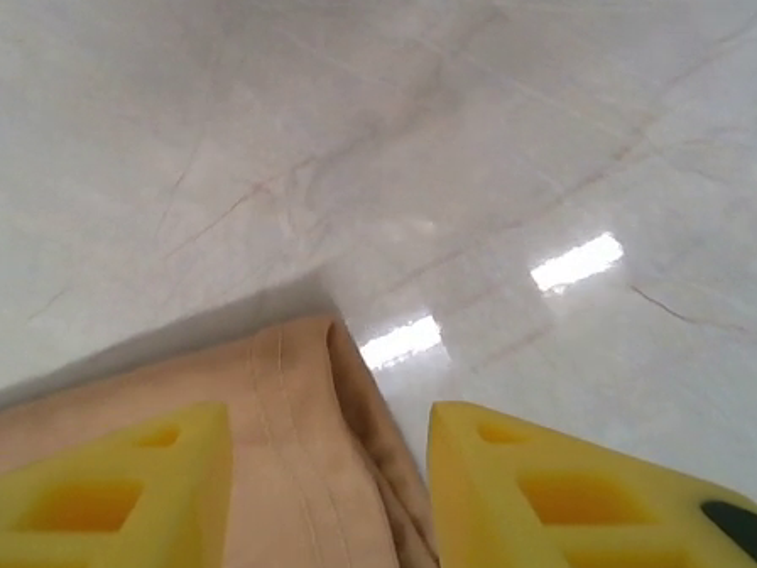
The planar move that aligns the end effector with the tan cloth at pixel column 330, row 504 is 0 centimetres to the right and 7 centimetres down.
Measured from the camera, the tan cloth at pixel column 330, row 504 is 16 centimetres away.
